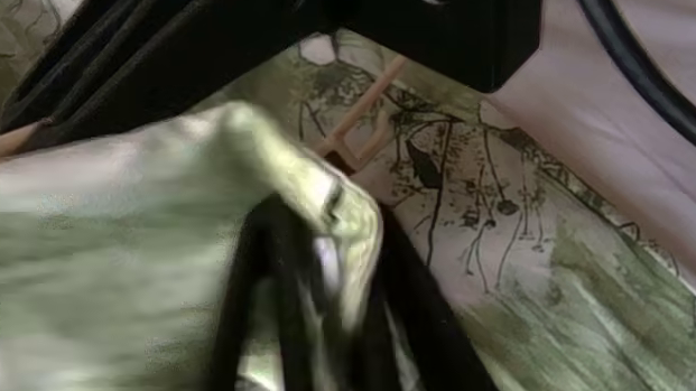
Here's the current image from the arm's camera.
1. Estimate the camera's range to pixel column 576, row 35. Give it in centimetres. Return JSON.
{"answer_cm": 36.6}
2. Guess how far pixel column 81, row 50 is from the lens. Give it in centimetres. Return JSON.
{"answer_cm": 14.0}
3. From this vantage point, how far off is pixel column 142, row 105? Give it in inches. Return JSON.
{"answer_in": 5.4}
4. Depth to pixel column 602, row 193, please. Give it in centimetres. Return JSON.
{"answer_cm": 33.6}
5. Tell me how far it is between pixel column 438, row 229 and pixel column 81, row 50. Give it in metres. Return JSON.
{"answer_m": 0.200}
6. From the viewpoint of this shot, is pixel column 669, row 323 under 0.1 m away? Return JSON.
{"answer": false}
